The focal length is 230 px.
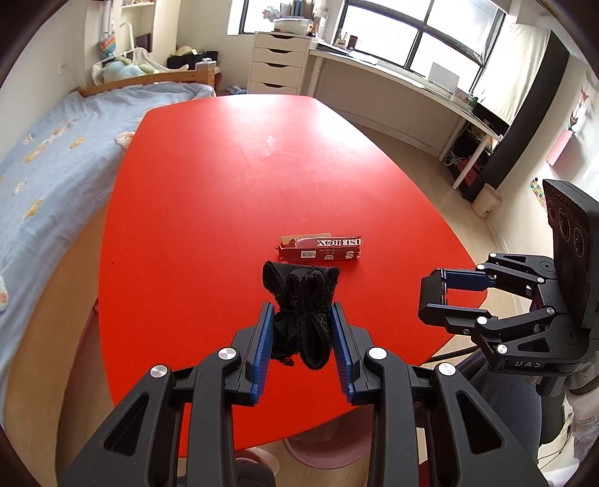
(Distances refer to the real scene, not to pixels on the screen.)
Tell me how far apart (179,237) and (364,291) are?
21.8 centimetres

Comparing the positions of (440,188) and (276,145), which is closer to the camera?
(276,145)

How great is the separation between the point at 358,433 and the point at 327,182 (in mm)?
538

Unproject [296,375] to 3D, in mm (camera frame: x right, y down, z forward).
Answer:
(-5, 105, 181)

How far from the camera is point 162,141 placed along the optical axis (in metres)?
0.348

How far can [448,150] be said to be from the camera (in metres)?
1.661

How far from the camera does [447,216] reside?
4.109ft

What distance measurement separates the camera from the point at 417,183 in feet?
4.559

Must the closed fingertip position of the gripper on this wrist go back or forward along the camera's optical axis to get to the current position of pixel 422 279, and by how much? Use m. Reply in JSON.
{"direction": "forward", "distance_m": 0.049}

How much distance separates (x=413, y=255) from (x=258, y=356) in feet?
0.906

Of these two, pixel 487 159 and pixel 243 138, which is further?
pixel 487 159

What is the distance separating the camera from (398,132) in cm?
174.9

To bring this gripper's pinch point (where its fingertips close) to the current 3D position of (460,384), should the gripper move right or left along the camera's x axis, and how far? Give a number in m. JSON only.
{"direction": "right", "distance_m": 0.054}

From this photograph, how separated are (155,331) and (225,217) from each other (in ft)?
0.510

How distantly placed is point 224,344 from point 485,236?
5.788 feet

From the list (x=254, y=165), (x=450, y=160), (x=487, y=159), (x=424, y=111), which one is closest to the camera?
(x=254, y=165)

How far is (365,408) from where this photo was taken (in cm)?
42.7

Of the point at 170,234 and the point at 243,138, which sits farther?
the point at 243,138

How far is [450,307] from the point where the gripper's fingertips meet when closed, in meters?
0.105

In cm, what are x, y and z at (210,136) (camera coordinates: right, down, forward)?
(-17.6, -22.4, 37.5)

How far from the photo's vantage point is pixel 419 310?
154 millimetres

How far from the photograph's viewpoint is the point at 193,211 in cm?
26.4

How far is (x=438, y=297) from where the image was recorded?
0.494 feet

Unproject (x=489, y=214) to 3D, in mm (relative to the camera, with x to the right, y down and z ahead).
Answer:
(1469, -313, 1350)

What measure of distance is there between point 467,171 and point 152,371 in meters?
1.949

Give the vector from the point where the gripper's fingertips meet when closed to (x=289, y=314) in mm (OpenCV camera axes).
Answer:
(-6, -4, -15)

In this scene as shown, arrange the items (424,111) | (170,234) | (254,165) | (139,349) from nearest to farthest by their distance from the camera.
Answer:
(139,349)
(170,234)
(254,165)
(424,111)
